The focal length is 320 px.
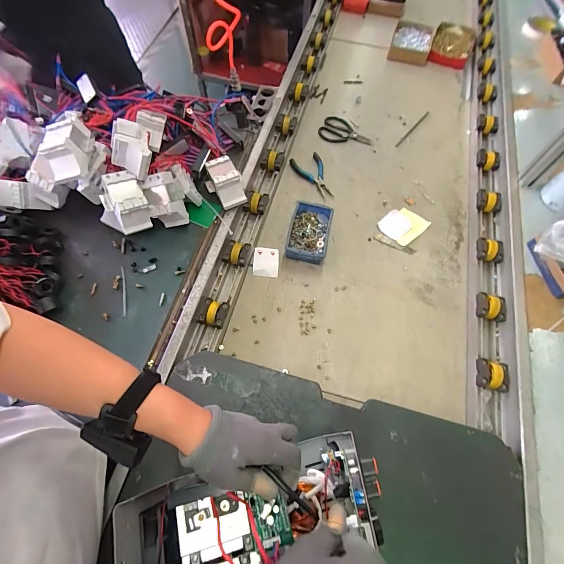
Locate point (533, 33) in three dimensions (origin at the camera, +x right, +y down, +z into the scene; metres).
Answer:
(0.821, -0.811, 1.052)

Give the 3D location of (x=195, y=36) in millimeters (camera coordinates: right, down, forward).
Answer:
(-420, -1191, 1561)

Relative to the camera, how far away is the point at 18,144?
0.641 meters

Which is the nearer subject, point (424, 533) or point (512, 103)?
point (424, 533)

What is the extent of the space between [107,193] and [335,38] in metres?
1.055

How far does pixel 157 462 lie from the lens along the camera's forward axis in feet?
1.639

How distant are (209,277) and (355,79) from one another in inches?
34.21

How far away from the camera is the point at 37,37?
2.502ft

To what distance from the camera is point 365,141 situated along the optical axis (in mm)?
959

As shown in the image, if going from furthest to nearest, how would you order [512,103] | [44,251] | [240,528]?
[512,103], [44,251], [240,528]

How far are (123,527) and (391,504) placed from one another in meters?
0.368

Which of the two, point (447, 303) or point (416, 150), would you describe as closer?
point (447, 303)

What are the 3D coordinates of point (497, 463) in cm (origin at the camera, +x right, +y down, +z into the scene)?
(34.5, 29.0, 51.5)

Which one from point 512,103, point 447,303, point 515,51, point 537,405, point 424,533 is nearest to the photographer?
point 424,533

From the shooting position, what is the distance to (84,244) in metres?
0.682

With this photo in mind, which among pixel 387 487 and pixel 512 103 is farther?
pixel 512 103

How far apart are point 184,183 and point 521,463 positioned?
31.16 inches

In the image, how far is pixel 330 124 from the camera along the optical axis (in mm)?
976

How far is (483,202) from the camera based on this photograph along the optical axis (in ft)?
2.661

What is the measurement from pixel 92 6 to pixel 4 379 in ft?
2.998

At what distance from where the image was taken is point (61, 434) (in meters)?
0.419

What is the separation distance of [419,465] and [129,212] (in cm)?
66.8

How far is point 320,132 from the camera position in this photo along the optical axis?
966 millimetres
